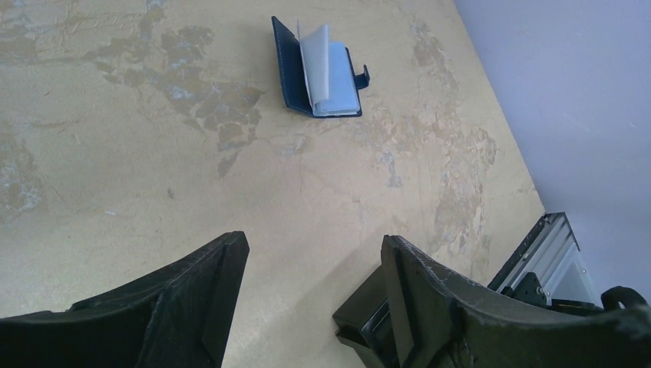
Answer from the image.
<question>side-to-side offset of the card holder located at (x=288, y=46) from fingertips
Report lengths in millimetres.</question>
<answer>left by 40 millimetres</answer>
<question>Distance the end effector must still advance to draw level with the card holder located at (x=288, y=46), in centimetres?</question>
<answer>around 28.9 centimetres</answer>
